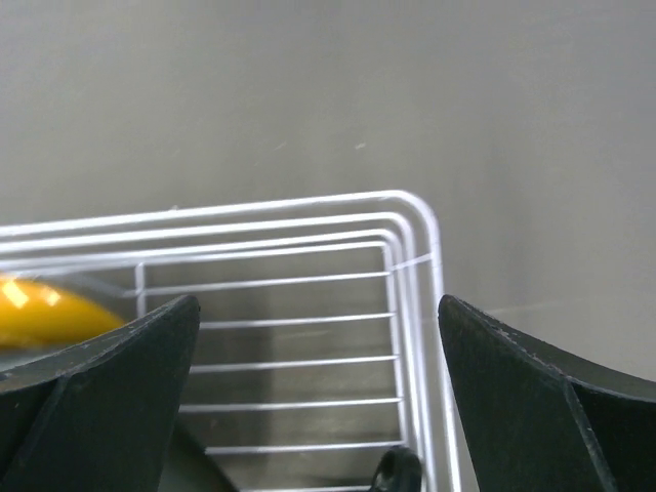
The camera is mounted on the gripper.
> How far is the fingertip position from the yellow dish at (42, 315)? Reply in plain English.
Distance is 6.5 inches.
